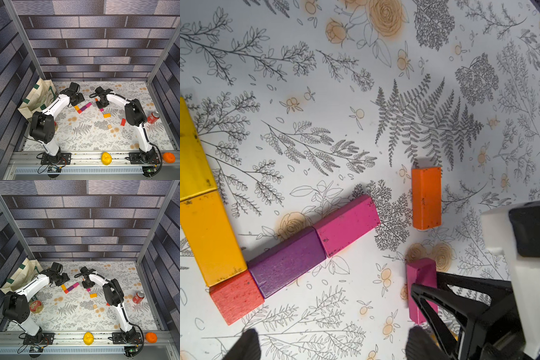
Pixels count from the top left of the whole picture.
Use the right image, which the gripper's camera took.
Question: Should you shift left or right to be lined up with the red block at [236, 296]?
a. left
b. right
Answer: a

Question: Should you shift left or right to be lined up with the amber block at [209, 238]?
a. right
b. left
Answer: b

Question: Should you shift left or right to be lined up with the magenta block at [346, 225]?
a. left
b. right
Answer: b

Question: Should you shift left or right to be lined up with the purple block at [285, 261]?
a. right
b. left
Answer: b

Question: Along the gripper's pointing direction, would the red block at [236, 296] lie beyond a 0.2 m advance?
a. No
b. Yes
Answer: a

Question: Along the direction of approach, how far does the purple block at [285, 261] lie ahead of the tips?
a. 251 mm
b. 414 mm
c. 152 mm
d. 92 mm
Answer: d

